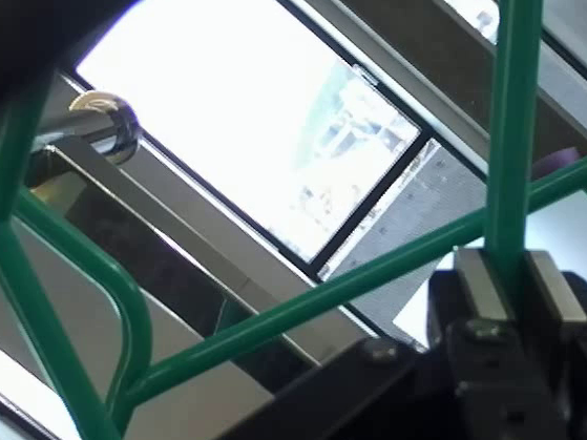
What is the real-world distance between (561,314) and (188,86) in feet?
11.13

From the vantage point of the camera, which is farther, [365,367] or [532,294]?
[532,294]

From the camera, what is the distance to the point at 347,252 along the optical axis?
11.580 feet

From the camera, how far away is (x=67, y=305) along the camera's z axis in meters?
3.14

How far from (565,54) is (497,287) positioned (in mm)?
3771

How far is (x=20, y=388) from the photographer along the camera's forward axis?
346.3 cm

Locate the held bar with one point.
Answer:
(331, 292)

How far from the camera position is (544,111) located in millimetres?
3240

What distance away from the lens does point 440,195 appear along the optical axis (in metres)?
3.56

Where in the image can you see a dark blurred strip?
(15, 21)

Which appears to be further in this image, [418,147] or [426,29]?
[418,147]

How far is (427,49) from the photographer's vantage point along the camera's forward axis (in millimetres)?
3204

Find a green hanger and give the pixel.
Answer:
(522, 40)

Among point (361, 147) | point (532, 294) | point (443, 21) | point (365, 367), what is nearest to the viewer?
point (365, 367)

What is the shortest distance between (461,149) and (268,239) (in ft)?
3.40

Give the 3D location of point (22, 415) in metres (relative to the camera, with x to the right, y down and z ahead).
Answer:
(-1.236, 0.900, 3.468)

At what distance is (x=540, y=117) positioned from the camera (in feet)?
10.63

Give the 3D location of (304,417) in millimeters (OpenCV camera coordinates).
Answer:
(2, 29, 106)

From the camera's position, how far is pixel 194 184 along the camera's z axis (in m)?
3.36

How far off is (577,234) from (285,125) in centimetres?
173.5
